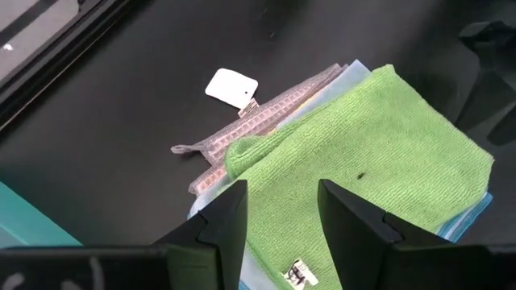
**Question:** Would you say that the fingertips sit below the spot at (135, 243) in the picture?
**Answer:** No.

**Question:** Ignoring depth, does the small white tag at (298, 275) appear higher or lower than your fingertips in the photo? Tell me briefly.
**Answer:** In the photo, the small white tag at (298, 275) appears lower than the fingertips.

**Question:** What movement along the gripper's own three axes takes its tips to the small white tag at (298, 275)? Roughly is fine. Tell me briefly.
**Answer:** Estimate: 2cm right, 10cm down and 5cm forward.

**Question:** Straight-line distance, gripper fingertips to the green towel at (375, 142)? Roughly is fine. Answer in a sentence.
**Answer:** The gap is 15cm.

